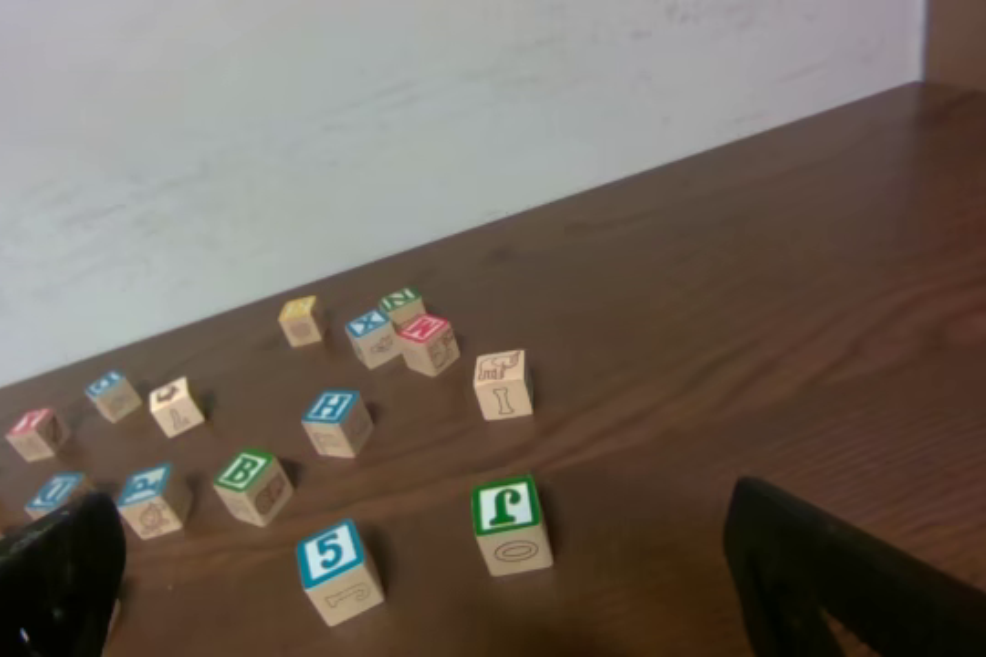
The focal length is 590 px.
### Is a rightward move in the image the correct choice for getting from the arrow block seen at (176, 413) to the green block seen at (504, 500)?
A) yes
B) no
A

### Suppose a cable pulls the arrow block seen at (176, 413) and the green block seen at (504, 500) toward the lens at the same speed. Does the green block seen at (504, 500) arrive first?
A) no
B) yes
B

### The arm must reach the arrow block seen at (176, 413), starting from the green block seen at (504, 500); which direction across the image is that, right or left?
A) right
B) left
B

